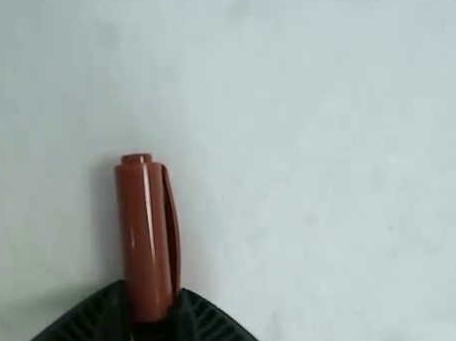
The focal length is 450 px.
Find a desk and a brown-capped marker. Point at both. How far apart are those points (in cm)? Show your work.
Desk: pixel (318, 136), depth ≈ 14.5 cm
Brown-capped marker: pixel (149, 228), depth ≈ 12.1 cm
Offset in the image plane ≈ 6.1 cm
Depth offset = 14.5 − 12.1 = 2.4 cm
Straight-line distance = √(offset in the image plane² + depth offset²) = √(6.1² + 2.4²) = 6.6 cm
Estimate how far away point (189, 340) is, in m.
0.11
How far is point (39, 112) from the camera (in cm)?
13.8
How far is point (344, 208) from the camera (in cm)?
14.9
